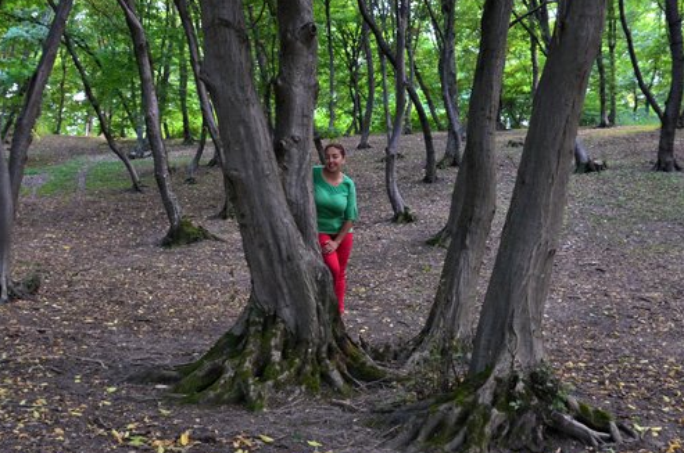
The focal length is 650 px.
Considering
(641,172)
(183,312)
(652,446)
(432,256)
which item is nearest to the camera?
(652,446)

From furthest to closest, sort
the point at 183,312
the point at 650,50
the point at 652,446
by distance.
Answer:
the point at 650,50, the point at 183,312, the point at 652,446

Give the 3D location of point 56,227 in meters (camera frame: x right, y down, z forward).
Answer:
(-5.59, 0.00, 13.67)

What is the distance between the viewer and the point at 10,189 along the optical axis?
324 inches

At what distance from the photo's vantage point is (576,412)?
3938mm

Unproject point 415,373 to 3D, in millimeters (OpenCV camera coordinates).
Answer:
(582, 1140, 5086)

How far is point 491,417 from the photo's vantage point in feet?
12.6

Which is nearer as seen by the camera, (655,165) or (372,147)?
(655,165)

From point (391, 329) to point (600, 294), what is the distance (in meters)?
2.81

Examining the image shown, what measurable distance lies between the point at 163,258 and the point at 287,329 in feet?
20.7

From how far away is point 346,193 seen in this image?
5735 mm

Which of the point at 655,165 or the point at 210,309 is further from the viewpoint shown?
the point at 655,165

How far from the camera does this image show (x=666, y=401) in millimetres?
4582

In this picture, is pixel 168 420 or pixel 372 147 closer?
pixel 168 420

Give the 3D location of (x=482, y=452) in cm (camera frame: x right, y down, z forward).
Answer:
(80, 128, 370)

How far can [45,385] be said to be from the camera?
509 cm

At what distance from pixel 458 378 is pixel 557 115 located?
1808mm

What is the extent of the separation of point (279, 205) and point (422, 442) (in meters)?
1.93

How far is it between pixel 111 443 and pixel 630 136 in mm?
18534

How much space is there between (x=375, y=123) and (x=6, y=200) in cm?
2717

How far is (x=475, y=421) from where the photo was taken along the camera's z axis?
383 cm

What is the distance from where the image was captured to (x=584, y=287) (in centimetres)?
822

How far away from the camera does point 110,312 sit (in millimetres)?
7639
